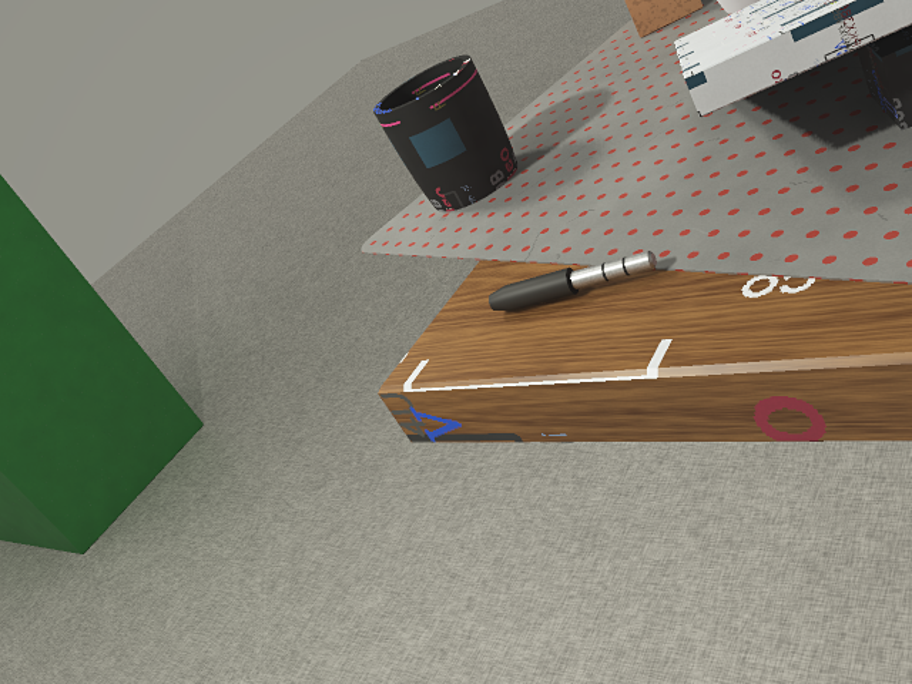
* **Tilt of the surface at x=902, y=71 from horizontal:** 90°
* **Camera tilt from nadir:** 64°
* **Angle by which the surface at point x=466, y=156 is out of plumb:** 3°
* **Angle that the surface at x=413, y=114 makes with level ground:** 90°
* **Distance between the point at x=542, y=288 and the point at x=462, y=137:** 5.3 inches
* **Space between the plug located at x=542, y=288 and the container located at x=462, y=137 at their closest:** 4.6 inches
